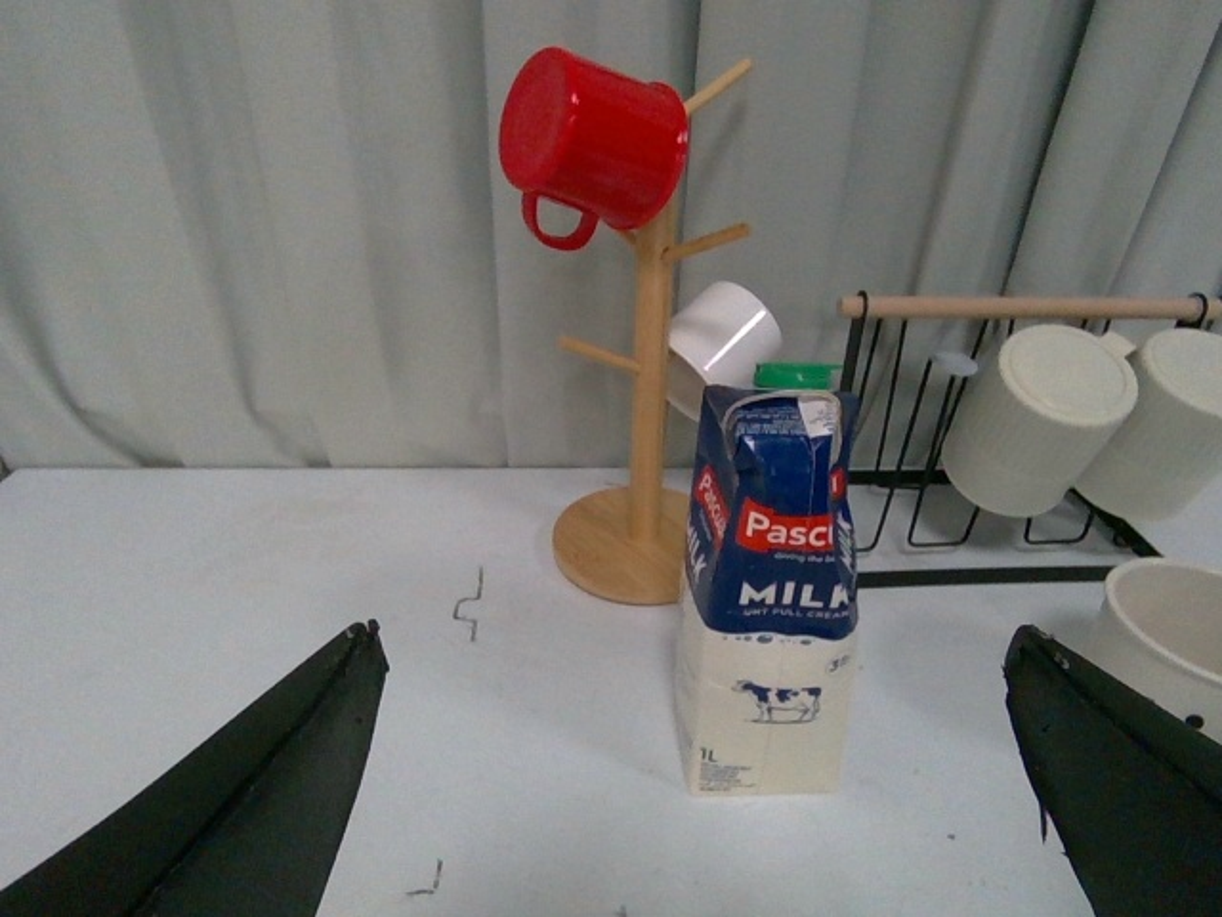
In the real world, the longest dimension of the white mug at x=1045, y=405 is about 0.120 m.
When the white mug at x=1045, y=405 and the cup at x=592, y=134 are compared by distance to the camera, the closer is the cup.
Straight-line distance, the wooden mug tree at x=617, y=543 to the cup at x=592, y=134: 0.269 m.
The white mug at x=1045, y=405 measures 0.077 m across.
